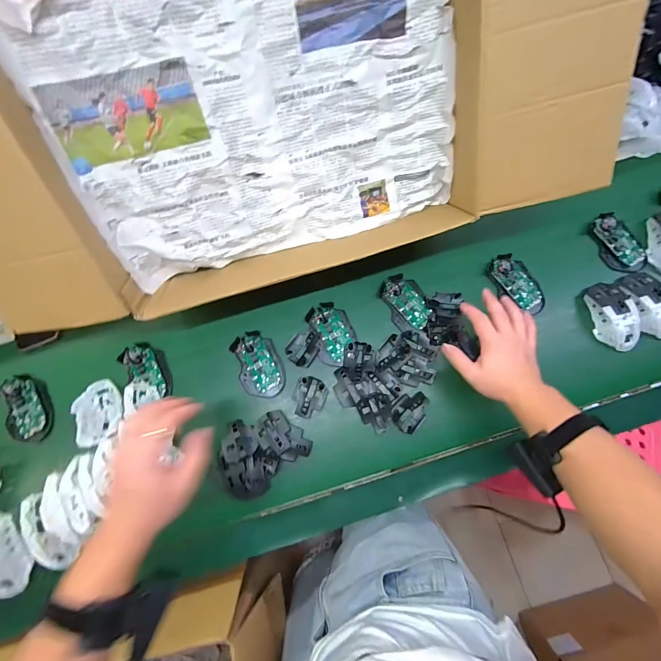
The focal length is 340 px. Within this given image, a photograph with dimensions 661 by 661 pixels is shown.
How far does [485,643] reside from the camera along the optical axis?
1.215 ft

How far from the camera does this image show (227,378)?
657 millimetres

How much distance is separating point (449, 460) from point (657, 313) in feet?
1.35

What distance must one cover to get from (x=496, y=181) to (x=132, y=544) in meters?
0.58

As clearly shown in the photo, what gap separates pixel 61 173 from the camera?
38.9 centimetres

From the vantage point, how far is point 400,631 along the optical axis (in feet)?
1.22

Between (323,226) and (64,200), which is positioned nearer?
(64,200)

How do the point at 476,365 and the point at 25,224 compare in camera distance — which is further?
the point at 25,224

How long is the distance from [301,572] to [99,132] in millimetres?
830

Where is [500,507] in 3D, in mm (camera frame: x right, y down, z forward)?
(552, 575, 1088)

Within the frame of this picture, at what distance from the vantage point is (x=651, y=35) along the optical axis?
0.67 meters

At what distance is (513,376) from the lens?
1.424 feet

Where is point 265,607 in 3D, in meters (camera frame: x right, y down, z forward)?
(-0.103, 0.438, 0.529)

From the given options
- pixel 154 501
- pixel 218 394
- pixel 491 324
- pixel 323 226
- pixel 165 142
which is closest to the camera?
pixel 154 501

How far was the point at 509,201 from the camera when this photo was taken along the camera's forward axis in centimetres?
46.5

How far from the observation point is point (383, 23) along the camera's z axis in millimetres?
414

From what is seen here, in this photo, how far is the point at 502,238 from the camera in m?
0.64

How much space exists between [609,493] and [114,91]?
26.41 inches

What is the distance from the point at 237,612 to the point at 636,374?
28.71 inches

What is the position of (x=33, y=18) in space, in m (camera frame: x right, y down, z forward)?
(-0.297, -0.313, 0.336)

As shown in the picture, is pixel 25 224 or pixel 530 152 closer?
pixel 530 152

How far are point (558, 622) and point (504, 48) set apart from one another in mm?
1407

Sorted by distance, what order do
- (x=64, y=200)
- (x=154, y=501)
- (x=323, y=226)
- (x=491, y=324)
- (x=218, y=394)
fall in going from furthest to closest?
(x=218, y=394) → (x=323, y=226) → (x=491, y=324) → (x=64, y=200) → (x=154, y=501)
